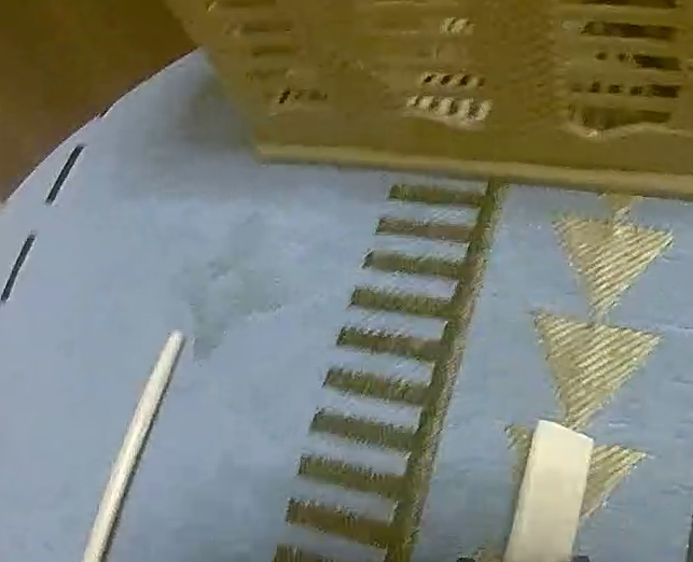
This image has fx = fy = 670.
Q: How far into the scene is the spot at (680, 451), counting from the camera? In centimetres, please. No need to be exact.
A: Approx. 12 cm.
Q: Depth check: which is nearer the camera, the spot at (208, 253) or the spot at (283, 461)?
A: The spot at (283, 461).
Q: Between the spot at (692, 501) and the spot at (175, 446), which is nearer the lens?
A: The spot at (692, 501).
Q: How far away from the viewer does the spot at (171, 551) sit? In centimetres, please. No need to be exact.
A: Approx. 15 cm.
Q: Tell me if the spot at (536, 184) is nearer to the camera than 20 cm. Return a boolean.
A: True
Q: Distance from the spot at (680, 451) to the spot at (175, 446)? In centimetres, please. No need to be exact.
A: Approx. 12 cm.
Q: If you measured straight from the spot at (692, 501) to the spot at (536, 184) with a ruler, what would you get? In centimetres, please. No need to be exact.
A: Approx. 9 cm.
